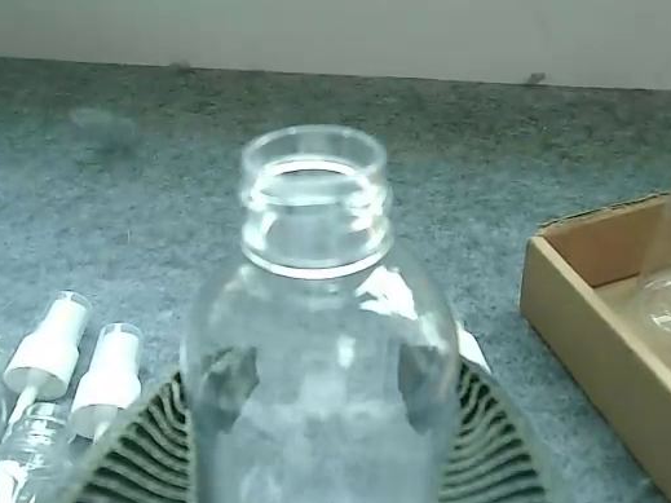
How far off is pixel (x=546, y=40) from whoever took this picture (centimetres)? approximately 39.0 cm
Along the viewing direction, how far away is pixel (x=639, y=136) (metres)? approximately 0.347 m
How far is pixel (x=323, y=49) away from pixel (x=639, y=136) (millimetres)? approximately 224 mm
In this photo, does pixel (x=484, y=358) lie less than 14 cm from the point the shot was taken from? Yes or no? no
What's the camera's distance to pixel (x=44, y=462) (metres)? approximately 0.187 m
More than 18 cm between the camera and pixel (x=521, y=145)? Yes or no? yes
